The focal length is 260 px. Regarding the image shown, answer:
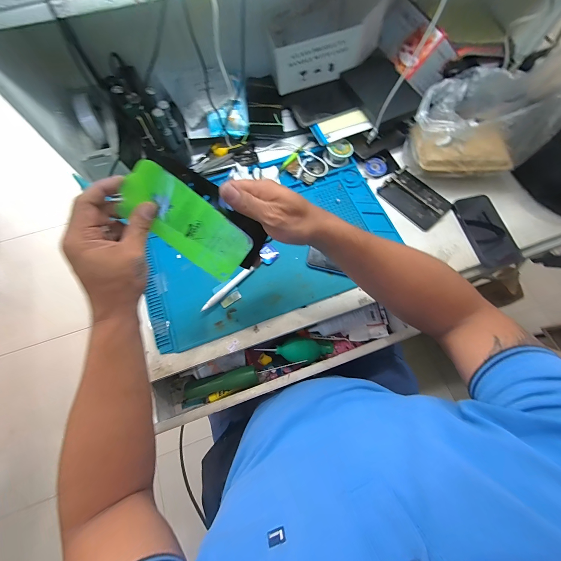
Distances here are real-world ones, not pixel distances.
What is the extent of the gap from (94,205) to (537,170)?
0.767 metres

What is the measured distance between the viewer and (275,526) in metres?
0.204

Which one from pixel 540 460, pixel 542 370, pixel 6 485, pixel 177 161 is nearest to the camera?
pixel 540 460

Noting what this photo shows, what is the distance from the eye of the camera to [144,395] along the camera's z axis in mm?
333

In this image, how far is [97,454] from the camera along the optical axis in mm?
287

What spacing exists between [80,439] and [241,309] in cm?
25.6

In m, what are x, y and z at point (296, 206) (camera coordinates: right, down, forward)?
(0.018, -0.085, 0.294)

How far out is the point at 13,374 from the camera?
1.171 m

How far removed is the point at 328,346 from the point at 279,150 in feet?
1.451

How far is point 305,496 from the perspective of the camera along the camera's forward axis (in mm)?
220

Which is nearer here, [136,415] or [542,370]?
[542,370]

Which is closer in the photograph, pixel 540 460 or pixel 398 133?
pixel 540 460

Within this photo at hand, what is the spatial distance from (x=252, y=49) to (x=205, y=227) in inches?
18.95

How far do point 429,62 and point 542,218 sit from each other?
404 mm

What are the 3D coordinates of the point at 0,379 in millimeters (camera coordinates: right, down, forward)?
(-1240, 437, 1136)

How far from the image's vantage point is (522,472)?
18.2 cm

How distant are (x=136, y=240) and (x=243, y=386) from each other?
309 mm

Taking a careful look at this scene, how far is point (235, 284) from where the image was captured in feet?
1.488

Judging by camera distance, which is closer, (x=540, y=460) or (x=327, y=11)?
(x=540, y=460)

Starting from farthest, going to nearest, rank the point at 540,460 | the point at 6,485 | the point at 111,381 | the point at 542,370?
the point at 6,485, the point at 111,381, the point at 542,370, the point at 540,460

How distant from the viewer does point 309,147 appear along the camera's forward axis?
0.563 meters

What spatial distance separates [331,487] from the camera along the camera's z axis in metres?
0.219

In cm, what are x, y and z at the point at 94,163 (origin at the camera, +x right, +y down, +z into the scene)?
(-33.2, -20.8, 45.7)
